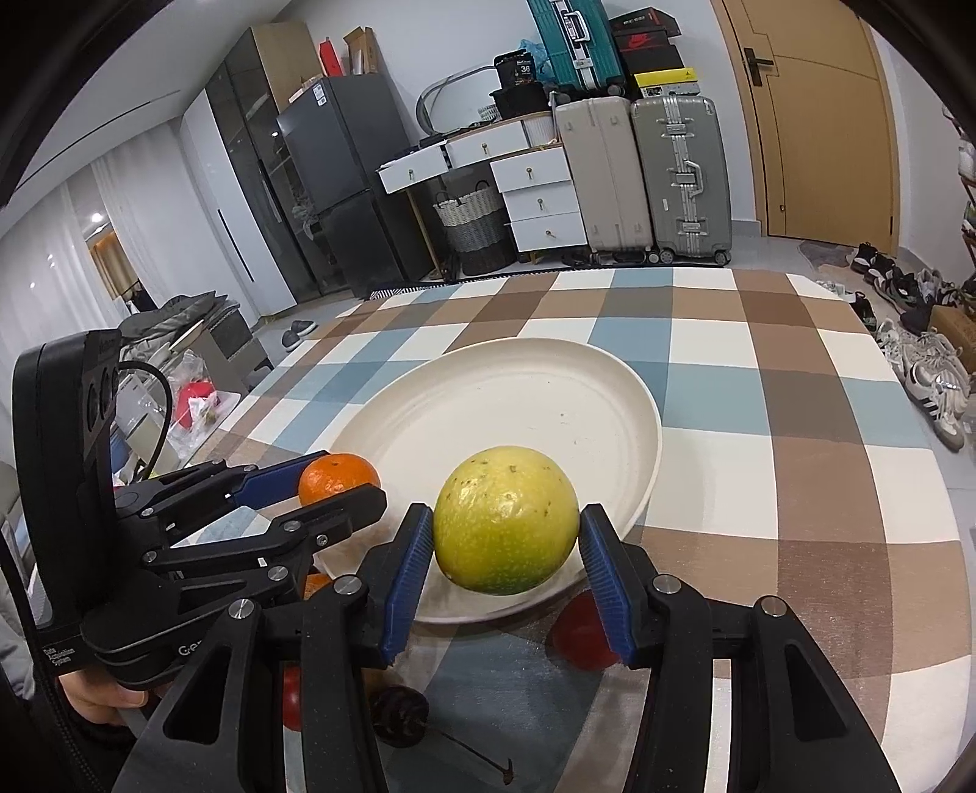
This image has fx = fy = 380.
| nearer of the plate @ 567,400 and the orange @ 330,474 | The orange |
| camera-to-big yellow-green fruit @ 506,513 distance | 101 millimetres |
| the big yellow-green fruit @ 506,513 span across | 44 millimetres |
